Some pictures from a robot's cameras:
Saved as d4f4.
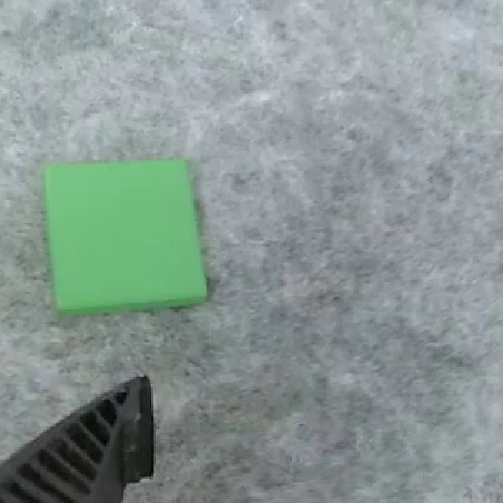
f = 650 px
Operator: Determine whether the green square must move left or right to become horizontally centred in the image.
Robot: right
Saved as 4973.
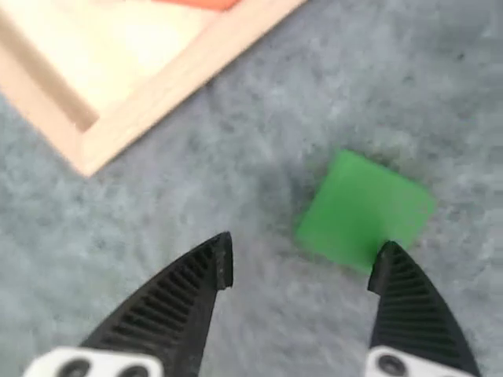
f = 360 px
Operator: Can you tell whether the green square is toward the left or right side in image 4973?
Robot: right
